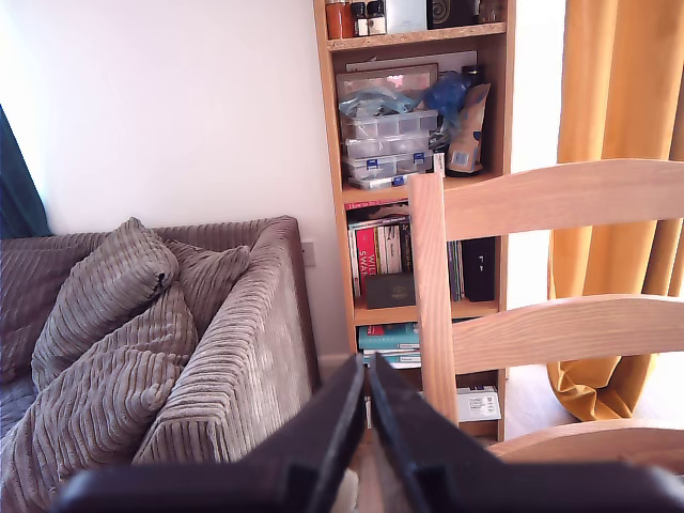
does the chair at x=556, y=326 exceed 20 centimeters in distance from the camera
yes
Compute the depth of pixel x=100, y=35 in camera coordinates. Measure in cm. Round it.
126 centimeters
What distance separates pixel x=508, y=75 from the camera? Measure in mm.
1047 millimeters
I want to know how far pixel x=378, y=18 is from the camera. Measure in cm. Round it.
104 centimeters
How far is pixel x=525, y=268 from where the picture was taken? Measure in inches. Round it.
56 inches
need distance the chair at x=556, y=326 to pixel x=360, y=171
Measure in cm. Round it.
82 centimeters
